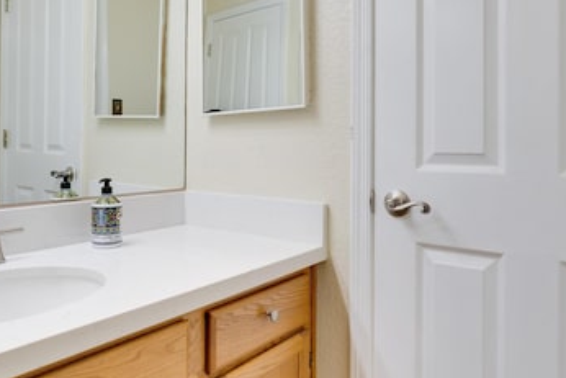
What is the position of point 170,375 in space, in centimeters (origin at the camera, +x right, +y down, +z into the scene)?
(-21, 34, 92)

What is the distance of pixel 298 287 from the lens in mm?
1299

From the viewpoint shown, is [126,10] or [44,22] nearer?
[44,22]

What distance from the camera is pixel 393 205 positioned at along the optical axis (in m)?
1.21

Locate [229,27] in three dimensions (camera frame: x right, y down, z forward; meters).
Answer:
(-0.17, -0.52, 1.50)

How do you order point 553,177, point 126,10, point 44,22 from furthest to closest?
point 126,10, point 44,22, point 553,177

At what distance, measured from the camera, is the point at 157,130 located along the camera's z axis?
1.60 metres

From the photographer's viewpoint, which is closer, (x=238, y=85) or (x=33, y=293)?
(x=33, y=293)

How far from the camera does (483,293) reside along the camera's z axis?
1.12 metres

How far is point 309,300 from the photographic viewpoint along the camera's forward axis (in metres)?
1.36

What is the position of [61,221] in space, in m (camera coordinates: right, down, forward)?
(-0.60, 0.09, 1.27)

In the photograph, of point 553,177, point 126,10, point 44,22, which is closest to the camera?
point 553,177

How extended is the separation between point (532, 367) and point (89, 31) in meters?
1.39

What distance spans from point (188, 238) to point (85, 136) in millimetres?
429

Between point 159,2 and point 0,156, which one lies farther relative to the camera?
point 159,2

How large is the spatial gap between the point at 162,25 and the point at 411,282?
1.14 m

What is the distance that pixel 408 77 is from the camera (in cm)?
117

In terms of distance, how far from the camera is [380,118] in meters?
1.22

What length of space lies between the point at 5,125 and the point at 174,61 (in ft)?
2.06

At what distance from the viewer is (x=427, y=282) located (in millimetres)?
1194

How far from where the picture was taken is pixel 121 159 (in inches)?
58.6

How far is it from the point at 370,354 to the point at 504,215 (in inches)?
18.9

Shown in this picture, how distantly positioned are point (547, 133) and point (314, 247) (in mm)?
599
